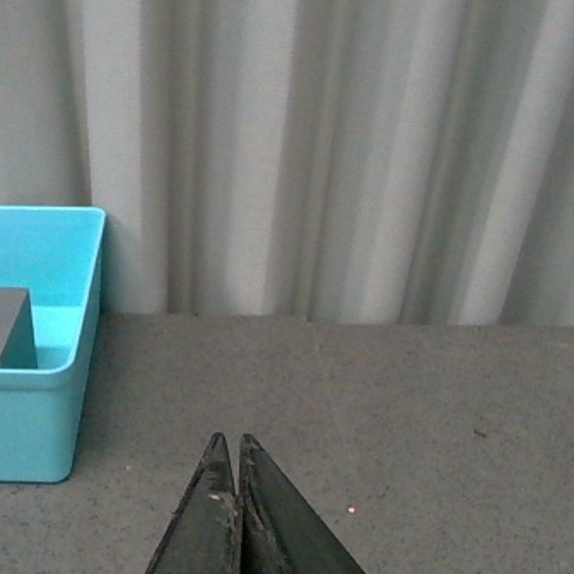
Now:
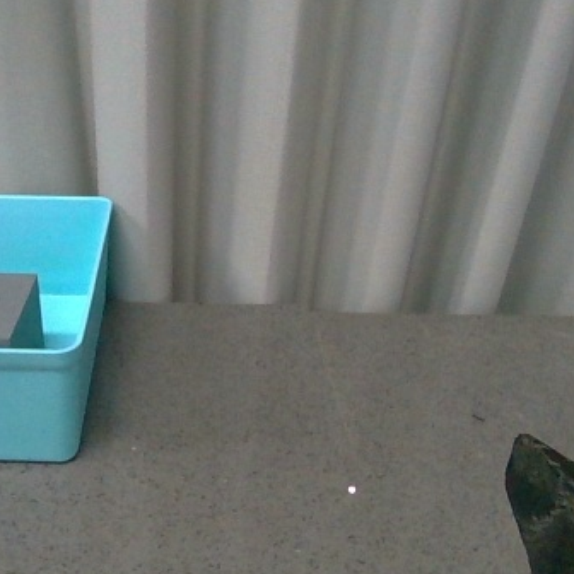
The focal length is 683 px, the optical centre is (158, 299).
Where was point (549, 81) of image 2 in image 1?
[551, 88]
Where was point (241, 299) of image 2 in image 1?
[238, 310]
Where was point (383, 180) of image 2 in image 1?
[382, 189]
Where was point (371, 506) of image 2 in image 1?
[371, 527]
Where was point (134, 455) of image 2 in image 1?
[128, 474]
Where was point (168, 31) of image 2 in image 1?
[162, 38]
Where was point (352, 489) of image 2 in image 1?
[352, 509]
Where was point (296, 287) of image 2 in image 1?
[293, 297]
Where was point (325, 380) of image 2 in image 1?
[324, 394]
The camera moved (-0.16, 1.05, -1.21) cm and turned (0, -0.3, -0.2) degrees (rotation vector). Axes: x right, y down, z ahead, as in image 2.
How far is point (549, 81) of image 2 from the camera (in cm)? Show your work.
Match in image 1: (551, 88)
Lens distortion: small
Corrected for the turn = (551, 88) rotated by (0, 0.3, 0.2) degrees = (557, 89)
Disparity in x = 557 − 549 = 8 px, too small to triangulate
Estimated depth ≈ 52.4 cm
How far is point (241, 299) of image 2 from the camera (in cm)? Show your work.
Match in image 1: (238, 310)
Lens distortion: small
Corrected for the turn = (238, 310) rotated by (0, 0.3, 0.2) degrees = (242, 310)
Disparity in y = 310 − 299 = 11 px
Pixels from centre = 310 − 299 = 11 px
Depth = (focal length × move down − pixels from centre × move ahead) ÷ disparity = (683 × 1.05 − 11 × (-1.21)) ÷ 11 = (717.15 − (-13.31)) ÷ 11 = 730.46 ÷ 11 = 66.4 cm
